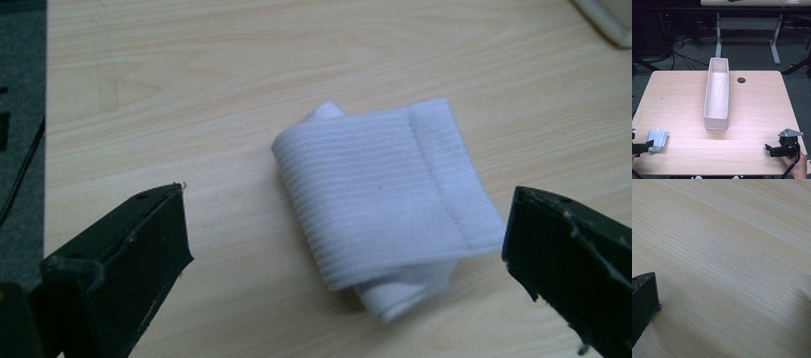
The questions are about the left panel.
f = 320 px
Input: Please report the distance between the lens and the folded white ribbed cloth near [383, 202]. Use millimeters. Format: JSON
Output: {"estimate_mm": 130}
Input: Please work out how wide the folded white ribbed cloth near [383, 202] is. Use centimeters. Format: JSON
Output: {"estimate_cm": 7.6}
